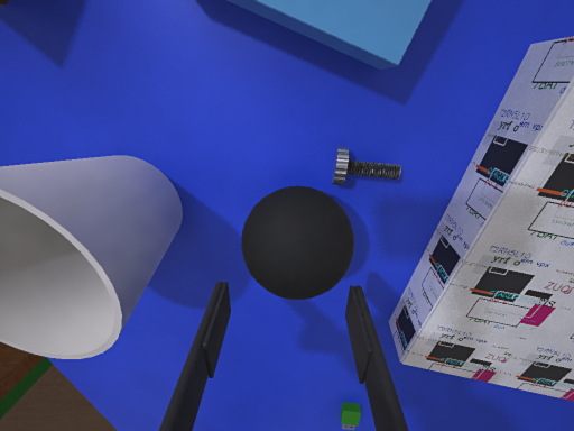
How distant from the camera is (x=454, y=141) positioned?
13.0 centimetres

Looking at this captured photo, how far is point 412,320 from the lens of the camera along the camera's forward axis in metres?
0.158

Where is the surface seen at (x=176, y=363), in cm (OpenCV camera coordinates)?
(-10.4, 13.9, 24.4)

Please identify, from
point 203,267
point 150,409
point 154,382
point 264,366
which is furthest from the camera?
point 150,409

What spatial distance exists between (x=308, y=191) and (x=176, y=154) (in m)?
0.083

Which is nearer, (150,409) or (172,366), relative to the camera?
(172,366)

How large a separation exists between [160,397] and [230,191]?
26.1cm

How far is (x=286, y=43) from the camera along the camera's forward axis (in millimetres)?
119

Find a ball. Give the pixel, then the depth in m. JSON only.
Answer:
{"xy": [297, 242], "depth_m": 0.105}

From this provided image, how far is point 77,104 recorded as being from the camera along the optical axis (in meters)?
0.143

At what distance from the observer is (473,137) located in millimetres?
128

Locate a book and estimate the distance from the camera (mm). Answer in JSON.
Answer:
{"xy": [506, 246], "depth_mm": 117}

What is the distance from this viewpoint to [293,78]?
0.125 meters

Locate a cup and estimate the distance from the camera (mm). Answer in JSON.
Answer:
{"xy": [104, 226], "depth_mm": 98}

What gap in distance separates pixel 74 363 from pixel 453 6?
40.3 centimetres

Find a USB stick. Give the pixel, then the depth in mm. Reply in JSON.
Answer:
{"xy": [350, 415], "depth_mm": 236}

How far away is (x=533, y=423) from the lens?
8.78 inches

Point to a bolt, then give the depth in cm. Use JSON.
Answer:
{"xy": [360, 167], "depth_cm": 12.8}

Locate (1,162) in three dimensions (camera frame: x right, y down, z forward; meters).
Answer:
(-0.182, -0.034, 0.166)

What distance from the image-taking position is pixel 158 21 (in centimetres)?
12.1

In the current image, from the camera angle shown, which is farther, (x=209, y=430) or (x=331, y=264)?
(x=209, y=430)

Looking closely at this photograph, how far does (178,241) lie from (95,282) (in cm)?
5.0
